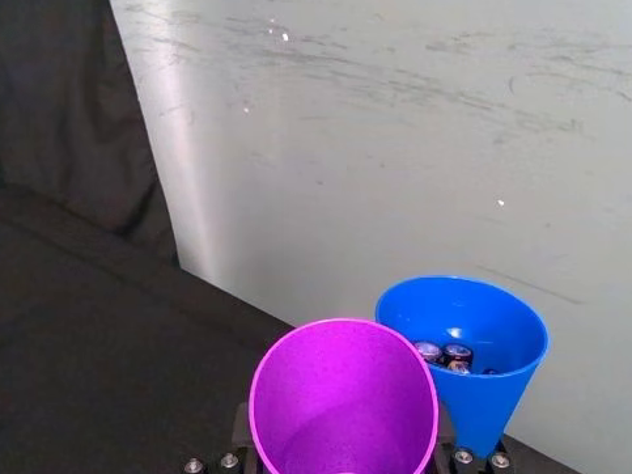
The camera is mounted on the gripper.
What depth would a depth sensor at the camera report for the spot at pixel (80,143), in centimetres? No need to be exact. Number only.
78
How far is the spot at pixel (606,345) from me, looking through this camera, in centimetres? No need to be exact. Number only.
57
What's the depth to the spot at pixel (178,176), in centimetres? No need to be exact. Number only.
99
